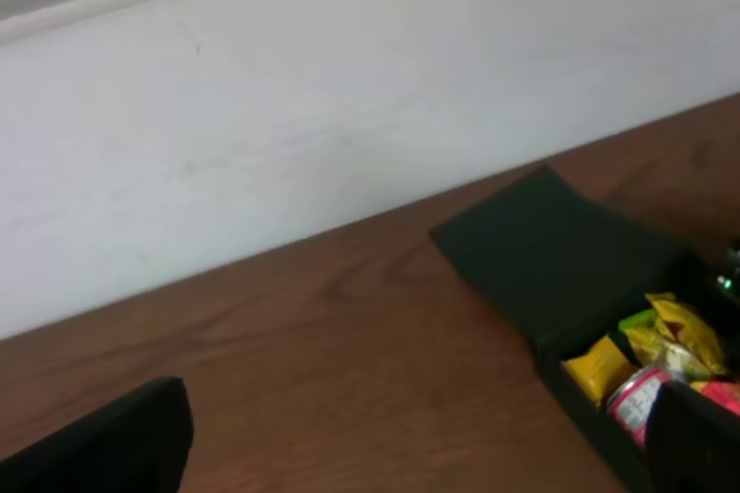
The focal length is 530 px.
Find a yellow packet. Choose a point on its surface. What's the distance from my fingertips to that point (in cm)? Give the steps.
Where the fingertips would meet: pixel (408, 406), depth: about 9.5 cm
Yellow packet: pixel (599, 370), depth: about 54.0 cm
Forward = object depth - fingertip depth = 54.0 - 9.5 = 44.5 cm
Right of the fingertips: about 19.1 cm
Down from the fingertips: about 12.2 cm
Total distance = sqrt(forward^2 + right^2 + down^2) = sqrt(44.5^2 + 19.1^2 + 12.2^2) = 49.9 cm
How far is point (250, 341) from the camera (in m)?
0.669
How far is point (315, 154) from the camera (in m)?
0.692
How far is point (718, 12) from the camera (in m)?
0.697
